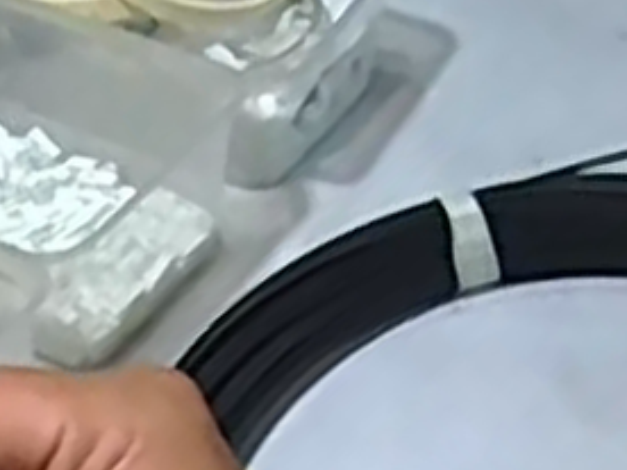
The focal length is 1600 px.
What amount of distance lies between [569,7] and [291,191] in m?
0.175

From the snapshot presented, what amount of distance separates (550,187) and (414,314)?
6.9 cm

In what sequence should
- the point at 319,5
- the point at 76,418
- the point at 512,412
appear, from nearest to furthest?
1. the point at 76,418
2. the point at 512,412
3. the point at 319,5

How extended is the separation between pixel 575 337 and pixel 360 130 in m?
0.150

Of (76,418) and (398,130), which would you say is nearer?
(76,418)

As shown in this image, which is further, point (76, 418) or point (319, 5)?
point (319, 5)

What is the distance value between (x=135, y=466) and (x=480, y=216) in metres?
0.282

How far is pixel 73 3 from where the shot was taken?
25.69 inches

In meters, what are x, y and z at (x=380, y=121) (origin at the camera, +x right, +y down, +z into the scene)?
(0.029, -0.049, 0.684)

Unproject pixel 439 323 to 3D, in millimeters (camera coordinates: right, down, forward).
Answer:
(47, 33, 590)

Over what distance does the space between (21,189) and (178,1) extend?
0.322ft

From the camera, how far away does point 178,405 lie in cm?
33.1

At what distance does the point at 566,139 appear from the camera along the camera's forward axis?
66.0cm

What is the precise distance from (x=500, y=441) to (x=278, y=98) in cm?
16.8

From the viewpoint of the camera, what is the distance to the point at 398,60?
2.348 feet

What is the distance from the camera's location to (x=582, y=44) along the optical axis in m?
0.715

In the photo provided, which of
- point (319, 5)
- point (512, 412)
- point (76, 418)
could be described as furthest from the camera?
point (319, 5)

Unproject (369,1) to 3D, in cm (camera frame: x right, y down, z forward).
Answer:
(2.3, -9.8, 66.7)

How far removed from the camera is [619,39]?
712mm

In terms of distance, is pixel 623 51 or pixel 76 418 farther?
pixel 623 51

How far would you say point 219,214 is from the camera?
2.081 ft

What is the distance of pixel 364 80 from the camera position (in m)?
0.685

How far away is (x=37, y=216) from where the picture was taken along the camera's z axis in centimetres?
63.3
